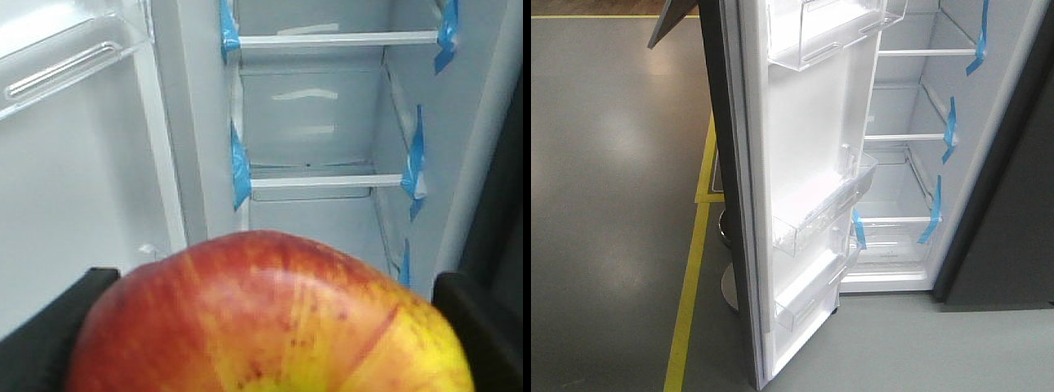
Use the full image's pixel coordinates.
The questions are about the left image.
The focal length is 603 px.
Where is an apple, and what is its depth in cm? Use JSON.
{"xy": [269, 379], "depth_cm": 8.6}
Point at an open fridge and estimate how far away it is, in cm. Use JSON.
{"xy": [312, 121], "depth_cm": 128.8}
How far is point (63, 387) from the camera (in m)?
0.090
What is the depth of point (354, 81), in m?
1.226
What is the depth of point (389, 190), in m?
1.200
